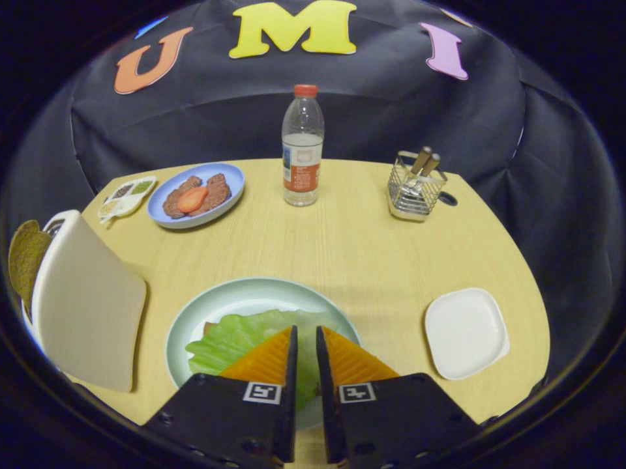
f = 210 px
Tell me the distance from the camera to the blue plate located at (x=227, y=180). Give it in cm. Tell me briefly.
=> 40.1 centimeters or so.
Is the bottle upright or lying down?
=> The bottle is standing upright.
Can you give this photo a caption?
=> A gripper reaches over lettuce on a plate at a table set with food, in front of a dark backdrop with colourful letters.
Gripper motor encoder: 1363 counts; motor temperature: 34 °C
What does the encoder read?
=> 1363 counts
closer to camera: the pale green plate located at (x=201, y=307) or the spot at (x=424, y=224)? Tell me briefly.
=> Looks like the pale green plate located at (x=201, y=307).
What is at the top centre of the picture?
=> It is a big yellow letter M on the dark backdrop.
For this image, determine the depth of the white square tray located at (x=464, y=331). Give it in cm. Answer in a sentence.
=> It's roughly 20.1 centimeters from the lens.
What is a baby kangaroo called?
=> A joey
